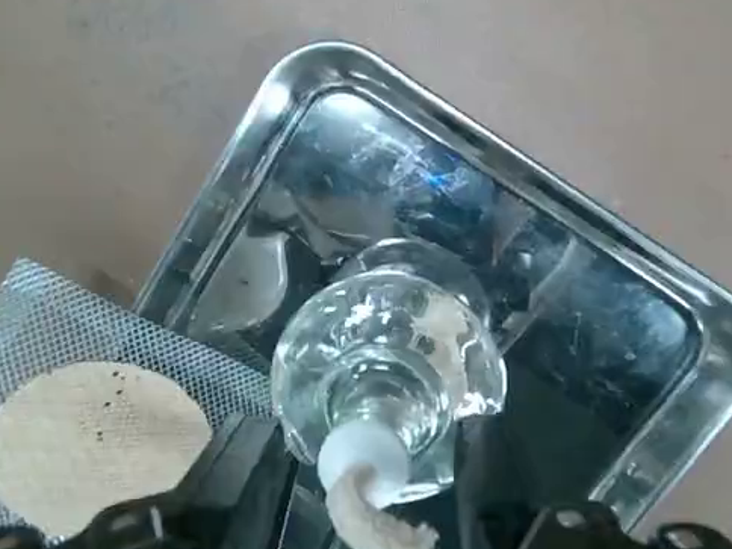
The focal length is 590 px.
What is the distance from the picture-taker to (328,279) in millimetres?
234

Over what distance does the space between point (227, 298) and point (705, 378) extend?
18.9 centimetres

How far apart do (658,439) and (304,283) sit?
15.3 centimetres

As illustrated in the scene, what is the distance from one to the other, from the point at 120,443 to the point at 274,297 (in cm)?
8.3

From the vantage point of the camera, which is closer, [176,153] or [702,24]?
[702,24]

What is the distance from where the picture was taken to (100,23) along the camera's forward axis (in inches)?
9.03

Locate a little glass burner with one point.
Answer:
[389, 359]

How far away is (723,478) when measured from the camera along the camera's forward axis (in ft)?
0.748

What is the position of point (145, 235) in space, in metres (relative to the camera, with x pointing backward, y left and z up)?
(-0.242, 0.088, 0.016)

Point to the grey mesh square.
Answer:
(14,336)

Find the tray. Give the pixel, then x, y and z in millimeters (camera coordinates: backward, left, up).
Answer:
(684, 319), at (-216, -122, -18)

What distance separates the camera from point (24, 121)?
0.790ft

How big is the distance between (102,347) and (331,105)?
12.5 cm

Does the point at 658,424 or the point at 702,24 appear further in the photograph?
the point at 658,424

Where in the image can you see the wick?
[375, 548]

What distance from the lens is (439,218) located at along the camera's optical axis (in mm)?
224

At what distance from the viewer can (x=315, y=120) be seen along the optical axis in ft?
0.730

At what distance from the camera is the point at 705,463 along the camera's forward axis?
22.8cm

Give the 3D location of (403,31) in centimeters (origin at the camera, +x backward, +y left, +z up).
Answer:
(-21.4, -1.4, 9.1)

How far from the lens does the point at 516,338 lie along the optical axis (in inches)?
8.98
